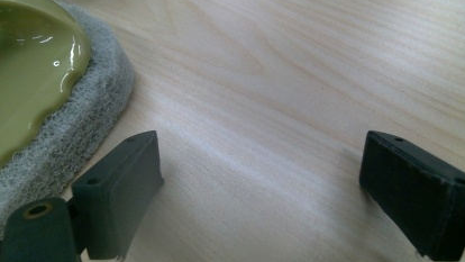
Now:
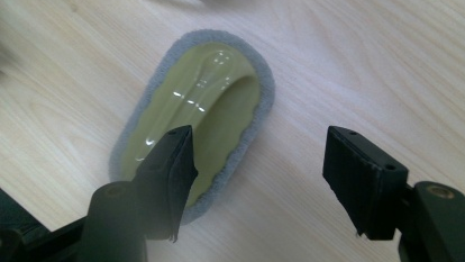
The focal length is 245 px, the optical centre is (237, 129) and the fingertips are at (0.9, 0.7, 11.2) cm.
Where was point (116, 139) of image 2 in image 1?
out of view
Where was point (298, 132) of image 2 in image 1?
[173, 137]
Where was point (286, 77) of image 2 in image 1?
[158, 67]
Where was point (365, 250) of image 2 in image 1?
out of view
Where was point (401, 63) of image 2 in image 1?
[309, 42]
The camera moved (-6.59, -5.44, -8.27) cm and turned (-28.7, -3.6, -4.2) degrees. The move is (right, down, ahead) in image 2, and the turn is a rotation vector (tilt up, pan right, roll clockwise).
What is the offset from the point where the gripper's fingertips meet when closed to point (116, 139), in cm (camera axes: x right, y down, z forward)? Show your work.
In image 1: out of view, so can't triangulate
Depth by eye ~ 19.1 cm
Right of the camera = (x - centre x) * depth / focal length = (116 - 237) * 19.1 / 245 = -9.4 cm
Down from the camera = (y - centre y) * depth / focal length = (139 - 129) * 19.1 / 245 = 0.8 cm
Offset = (right, down, depth) - fingertips = (-9.4, 0.8, 19.1) - (0.9, 0.7, 11.2) = (-10.3, 0.1, 7.9) cm
Would closing now pinch that exact spot? no
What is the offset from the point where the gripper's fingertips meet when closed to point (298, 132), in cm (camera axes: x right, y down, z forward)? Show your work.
In image 1: (173, 137)
Lens distortion: small
Corrected for the turn = (173, 137) rotated by (28.7, 3.6, 4.2) degrees = (187, 1)
Parallax in y = 1 - 132 = -131 px
Pixels from centre = 1 - 129 = -128 px
Depth = (focal length * move down - pixels from centre * move ahead) / parallax = (245 * (-5.44) - (-128) * (-8.27)) / (-131) = (-1332.8 - 1058.56) / (-131) = -2391.36 / (-131) = 18.3 cm
Right of the camera = (x - centre x) * depth / focal length = (298 - 237) * 18.3 / 245 = 4.6 cm
Down from the camera = (y - centre y) * depth / focal length = (132 - 129) * 18.3 / 245 = 0.2 cm
Offset = (right, down, depth) - fingertips = (4.6, 0.2, 18.3) - (0.9, 0.7, 11.2) = (3.7, -0.5, 7.1) cm
Would closing now pinch that exact spot? no
